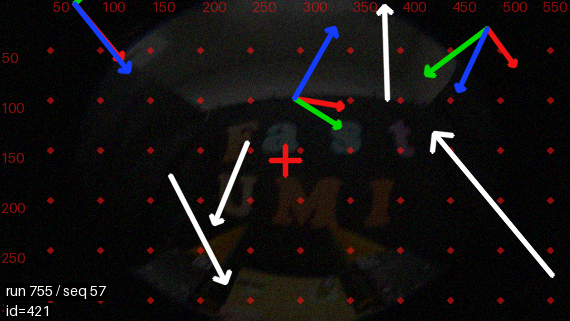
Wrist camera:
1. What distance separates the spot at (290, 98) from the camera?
~97 cm.
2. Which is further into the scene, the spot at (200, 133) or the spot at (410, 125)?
The spot at (200, 133).
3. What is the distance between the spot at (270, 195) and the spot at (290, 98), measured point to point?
~79 cm.
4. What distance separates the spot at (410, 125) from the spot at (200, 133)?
~163 cm.
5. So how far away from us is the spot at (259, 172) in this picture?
~85 cm.
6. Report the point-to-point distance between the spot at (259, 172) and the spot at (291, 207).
~30 cm.
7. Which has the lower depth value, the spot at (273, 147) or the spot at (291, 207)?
The spot at (291, 207).
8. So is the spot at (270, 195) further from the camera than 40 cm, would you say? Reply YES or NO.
YES.
